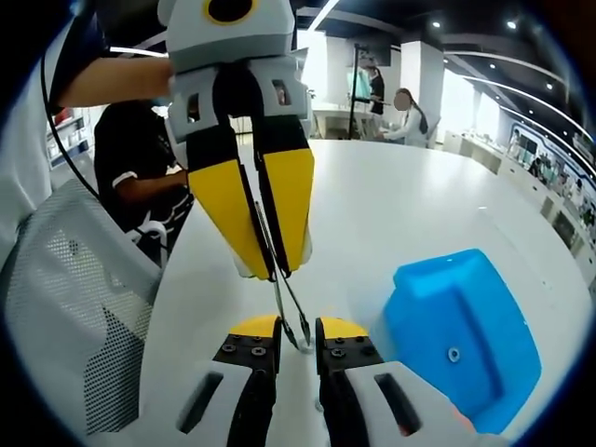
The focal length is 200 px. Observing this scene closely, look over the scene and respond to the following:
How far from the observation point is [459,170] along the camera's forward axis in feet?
1.613

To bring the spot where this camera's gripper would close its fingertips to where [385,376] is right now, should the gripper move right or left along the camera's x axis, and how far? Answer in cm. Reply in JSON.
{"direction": "right", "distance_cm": 2.3}

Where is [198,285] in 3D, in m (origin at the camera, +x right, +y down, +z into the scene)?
(-0.104, 0.059, 0.177)

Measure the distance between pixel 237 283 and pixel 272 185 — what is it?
0.140 metres

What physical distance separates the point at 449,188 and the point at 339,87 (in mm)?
3876

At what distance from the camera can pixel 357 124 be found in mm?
1995

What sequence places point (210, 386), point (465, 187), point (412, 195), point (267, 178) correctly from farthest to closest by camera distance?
point (465, 187) → point (412, 195) → point (267, 178) → point (210, 386)

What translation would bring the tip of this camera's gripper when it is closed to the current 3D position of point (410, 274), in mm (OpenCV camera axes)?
(78, -27, 3)

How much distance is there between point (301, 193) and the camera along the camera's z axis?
0.243 ft

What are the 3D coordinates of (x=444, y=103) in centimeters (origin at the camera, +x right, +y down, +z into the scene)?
(310.7, -267.3, 272.2)

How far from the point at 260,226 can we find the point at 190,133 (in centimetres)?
5.6

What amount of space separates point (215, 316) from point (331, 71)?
4.261 m

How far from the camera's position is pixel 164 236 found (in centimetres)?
51.8

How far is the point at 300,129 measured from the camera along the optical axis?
81 millimetres

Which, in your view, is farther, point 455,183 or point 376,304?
point 455,183

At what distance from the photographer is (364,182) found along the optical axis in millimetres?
361

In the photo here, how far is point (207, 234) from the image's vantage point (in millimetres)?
241

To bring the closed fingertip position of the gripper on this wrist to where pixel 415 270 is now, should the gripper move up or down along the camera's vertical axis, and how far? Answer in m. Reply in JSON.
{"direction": "up", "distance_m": 0.030}

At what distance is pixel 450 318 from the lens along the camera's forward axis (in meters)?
0.136

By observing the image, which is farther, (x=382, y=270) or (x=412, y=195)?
(x=412, y=195)

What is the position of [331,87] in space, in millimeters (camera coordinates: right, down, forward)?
(617, -2803, 3153)

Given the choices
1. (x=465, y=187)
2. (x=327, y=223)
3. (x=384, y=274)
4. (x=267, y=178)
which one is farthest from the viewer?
(x=465, y=187)

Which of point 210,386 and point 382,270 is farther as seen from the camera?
point 382,270

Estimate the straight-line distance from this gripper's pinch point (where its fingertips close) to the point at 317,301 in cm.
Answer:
4.5

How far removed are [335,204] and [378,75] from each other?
6.816ft

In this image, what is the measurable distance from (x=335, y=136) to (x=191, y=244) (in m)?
2.815

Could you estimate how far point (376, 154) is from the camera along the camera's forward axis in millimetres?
518
